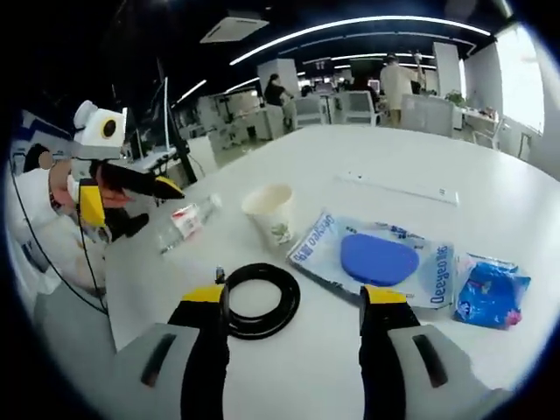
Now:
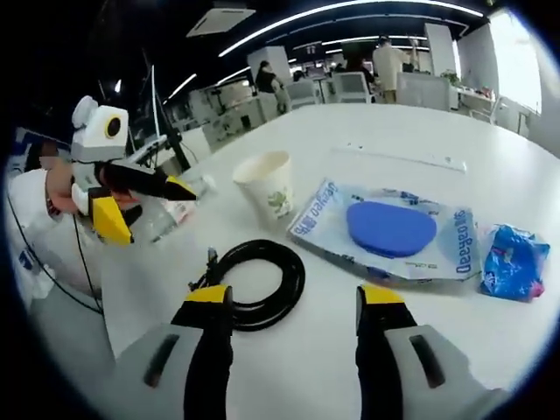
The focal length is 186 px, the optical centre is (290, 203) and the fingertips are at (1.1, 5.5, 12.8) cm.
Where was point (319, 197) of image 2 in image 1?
[317, 228]
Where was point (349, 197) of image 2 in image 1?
[344, 228]
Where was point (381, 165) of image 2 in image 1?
[377, 197]
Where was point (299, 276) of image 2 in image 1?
[295, 297]
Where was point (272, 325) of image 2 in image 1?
[269, 336]
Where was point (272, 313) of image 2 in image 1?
[269, 326]
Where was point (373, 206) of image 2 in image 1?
[364, 239]
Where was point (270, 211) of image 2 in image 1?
[273, 238]
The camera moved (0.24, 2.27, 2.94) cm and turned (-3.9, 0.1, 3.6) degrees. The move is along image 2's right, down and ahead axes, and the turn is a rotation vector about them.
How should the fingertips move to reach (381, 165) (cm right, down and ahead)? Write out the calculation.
Match in image 1: (377, 197)
Lens distortion: too large to triangulate
Depth by eye ≈ 29.6 cm
Right of the camera ≈ 16.3 cm
Down from the camera ≈ -6.8 cm
Offset = (right, down, depth) - fingertips = (16.3, -6.8, 29.6) - (1.1, 5.5, 12.8) = (15.2, -12.3, 16.8) cm
Between the fingers? no
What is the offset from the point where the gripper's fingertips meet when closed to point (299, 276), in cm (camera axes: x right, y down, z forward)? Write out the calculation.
Match in image 1: (295, 297)
Lens distortion: small
Corrected for the turn = (295, 297) rotated by (3.9, -0.1, -3.6) degrees = (300, 281)
Parallax in y = 281 - 276 = 5 px, too small to triangulate
Depth by eye ≈ 16.5 cm
Right of the camera ≈ 0.9 cm
Down from the camera ≈ 6.9 cm
Offset = (right, down, depth) - fingertips = (0.9, 6.9, 16.5) - (1.1, 5.5, 12.8) = (-0.2, 1.4, 3.7) cm
Between the fingers? no
